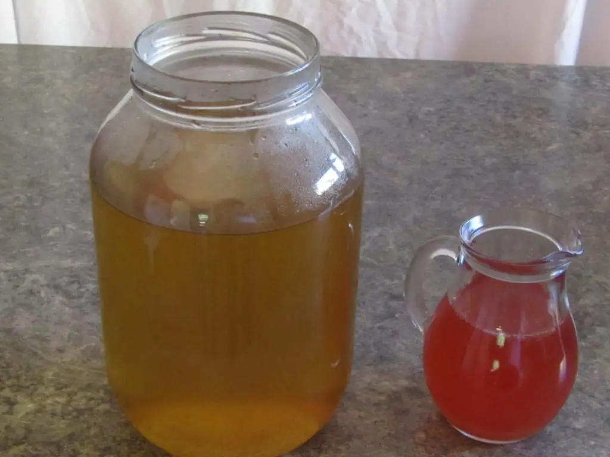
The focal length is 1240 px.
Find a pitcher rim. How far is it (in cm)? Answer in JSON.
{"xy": [528, 223], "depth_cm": 76.1}
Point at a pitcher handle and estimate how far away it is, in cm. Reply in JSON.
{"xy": [420, 274], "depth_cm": 77.7}
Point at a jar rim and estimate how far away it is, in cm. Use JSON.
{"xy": [231, 62], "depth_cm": 74.5}
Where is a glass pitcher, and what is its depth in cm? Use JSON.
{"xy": [500, 324], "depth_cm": 72.2}
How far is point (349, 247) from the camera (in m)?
0.726
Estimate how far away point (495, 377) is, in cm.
72.1
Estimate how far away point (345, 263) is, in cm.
72.4
